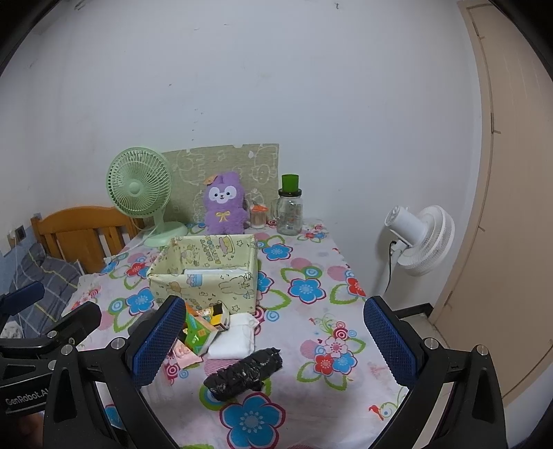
Is the black crumpled roll at (x=244, y=373) more remote from the camera than the colourful green packet at (x=197, y=333)? True or false?
Answer:
false
Report the depth value at the spot at pixel (x=218, y=389). Measure in cm.
Answer:
21.8
hey which is further back, the purple plush at (x=225, y=204) or the folded white cloth at (x=233, y=337)
Answer:
purple plush
Does the spot at pixel (x=319, y=365) lie farther from the camera than the spot at pixel (x=271, y=285)? True or false?
Answer:
false
The spot at pixel (x=122, y=119) and the spot at pixel (x=344, y=353): which of them is farther from the lens?
Answer:
spot at pixel (x=122, y=119)
Camera-to-spot at pixel (x=384, y=341) range, in cm?
Answer:
8.0
Give me the range from the camera to the spot at pixel (x=364, y=95). Measure in cm.
Answer:
61.0
